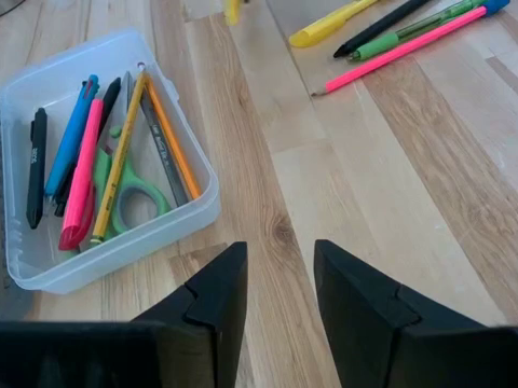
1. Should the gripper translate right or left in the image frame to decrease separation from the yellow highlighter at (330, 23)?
right
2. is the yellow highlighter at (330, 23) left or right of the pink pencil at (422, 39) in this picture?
left
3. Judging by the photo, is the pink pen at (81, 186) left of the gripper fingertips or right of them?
left
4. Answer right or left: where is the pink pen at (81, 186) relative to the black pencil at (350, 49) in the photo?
left
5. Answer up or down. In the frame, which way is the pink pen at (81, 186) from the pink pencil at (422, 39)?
down
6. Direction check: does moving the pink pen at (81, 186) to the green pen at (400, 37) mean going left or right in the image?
right
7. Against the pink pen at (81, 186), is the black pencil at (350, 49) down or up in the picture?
up
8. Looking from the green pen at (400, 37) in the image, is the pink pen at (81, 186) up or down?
down
